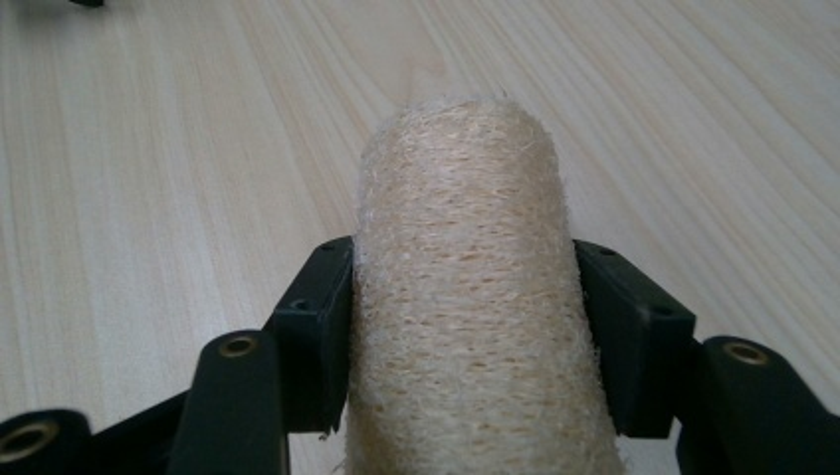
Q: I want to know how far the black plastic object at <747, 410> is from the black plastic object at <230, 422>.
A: Around 7.1 cm
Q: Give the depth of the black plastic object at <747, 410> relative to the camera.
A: Around 6.0 cm
